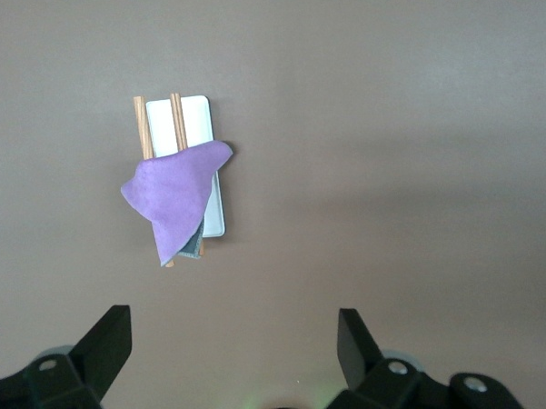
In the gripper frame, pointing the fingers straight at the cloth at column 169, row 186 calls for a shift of 112 millimetres left and 45 millimetres up.
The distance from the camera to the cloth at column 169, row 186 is 483 millimetres.
